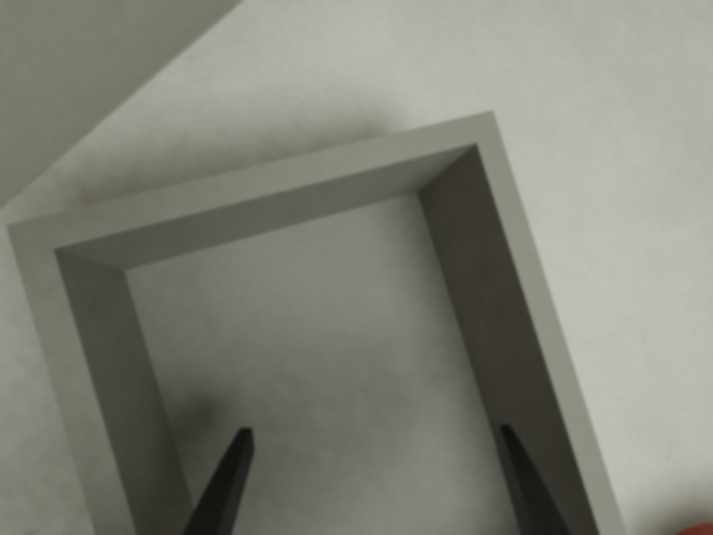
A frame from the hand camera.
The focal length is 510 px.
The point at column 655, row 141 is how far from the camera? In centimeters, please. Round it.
21

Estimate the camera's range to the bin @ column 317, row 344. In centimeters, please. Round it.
17

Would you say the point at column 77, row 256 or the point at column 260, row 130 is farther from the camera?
point at column 260, row 130

